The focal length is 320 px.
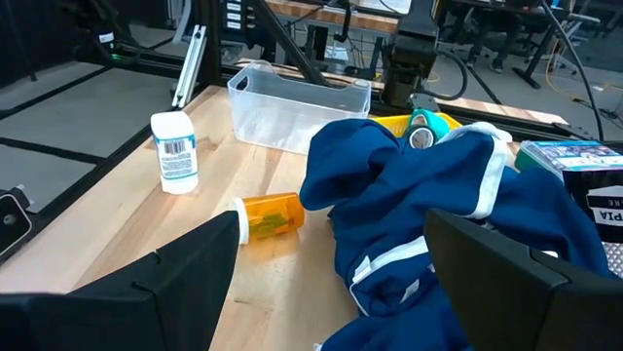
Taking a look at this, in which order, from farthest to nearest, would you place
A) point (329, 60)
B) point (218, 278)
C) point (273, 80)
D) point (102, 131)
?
1. point (329, 60)
2. point (102, 131)
3. point (273, 80)
4. point (218, 278)

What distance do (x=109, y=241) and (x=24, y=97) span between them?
8.153 ft

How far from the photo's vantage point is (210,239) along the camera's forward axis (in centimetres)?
8.1

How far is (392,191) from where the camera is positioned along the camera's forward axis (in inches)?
8.50

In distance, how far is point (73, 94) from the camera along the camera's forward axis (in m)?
2.164

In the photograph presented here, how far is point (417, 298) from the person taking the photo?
0.204 metres

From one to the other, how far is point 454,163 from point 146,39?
376.0cm

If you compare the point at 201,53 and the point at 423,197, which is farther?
the point at 201,53

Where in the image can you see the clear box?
(291, 111)

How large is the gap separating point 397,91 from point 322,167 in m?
0.387

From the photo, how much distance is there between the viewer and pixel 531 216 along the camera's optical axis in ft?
0.669

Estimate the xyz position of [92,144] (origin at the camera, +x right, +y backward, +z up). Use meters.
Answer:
(-1.207, -1.733, 0.162)

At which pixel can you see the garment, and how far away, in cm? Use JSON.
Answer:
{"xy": [409, 210], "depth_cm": 21.1}

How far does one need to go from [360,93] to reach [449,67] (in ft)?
12.052

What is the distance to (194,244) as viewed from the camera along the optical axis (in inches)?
3.05

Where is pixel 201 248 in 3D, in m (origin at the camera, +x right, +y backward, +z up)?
(-0.026, -0.076, -0.018)

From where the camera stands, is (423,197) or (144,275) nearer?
(144,275)

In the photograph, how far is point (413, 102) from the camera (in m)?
0.601

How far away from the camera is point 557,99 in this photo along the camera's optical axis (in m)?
3.326

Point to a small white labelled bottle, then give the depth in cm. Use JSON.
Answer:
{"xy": [176, 151], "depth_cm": 32.2}
